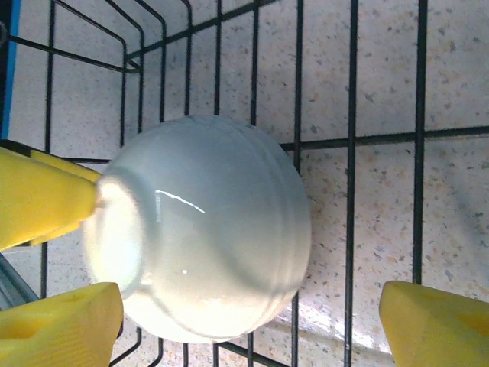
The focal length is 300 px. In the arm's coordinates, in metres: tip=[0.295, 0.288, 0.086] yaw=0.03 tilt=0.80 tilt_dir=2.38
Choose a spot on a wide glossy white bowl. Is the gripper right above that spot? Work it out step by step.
Wide glossy white bowl: at (197, 227)
Where the gripper would land: (293, 280)
Offset right in the image ≈ -0.018 m
Offset up in the image ≈ 0.022 m
Image right, in the arm's axes = (cos(yaw), sin(yaw)) = (cos(0.03), sin(0.03)) = (1.000, 0.030)
Image up, in the arm's axes = (-sin(yaw), cos(yaw)) = (-0.030, 1.000)
Move = offset right × image right + offset up × image up = -0.018 × (1.000, 0.030) + 0.022 × (-0.030, 1.000) = (-0.019, 0.021) m
New position = tip + move = (0.295, 0.288) + (-0.019, 0.021) = (0.276, 0.309) m
Length of the move = √((-0.019)² + 0.021²) = 0.028 m
Lined up (within 0.02 m)? 0.028 ≥ 0.02, so no
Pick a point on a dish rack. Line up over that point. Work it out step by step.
Dish rack: at (133, 64)
Where the gripper would land: (293, 280)
Offset right in the image ≈ -0.172 m
Offset up in the image ≈ 0.156 m
Image right, in the arm's axes = (cos(yaw), sin(yaw)) = (cos(0.03), sin(0.03)) = (1.000, 0.030)
Image up, in the arm's axes = (-sin(yaw), cos(yaw)) = (-0.030, 1.000)
Move = offset right × image right + offset up × image up = -0.172 × (1.000, 0.030) + 0.156 × (-0.030, 1.000) = (-0.177, 0.151) m
New position = tip + move = (0.295, 0.288) + (-0.177, 0.151) = (0.118, 0.439) m
Length of the move = √((-0.177)² + 0.151²) = 0.233 m
Lined up before moving (within 0.02 m)? 0.233 ≥ 0.02, so no
